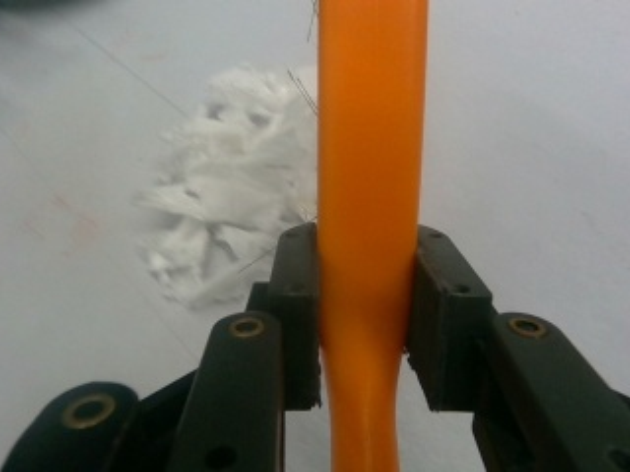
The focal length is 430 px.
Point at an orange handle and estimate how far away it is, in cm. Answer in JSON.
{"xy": [373, 30], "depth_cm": 8.0}
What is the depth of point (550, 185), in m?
0.218
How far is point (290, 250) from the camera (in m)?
0.094
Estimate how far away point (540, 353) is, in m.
0.065
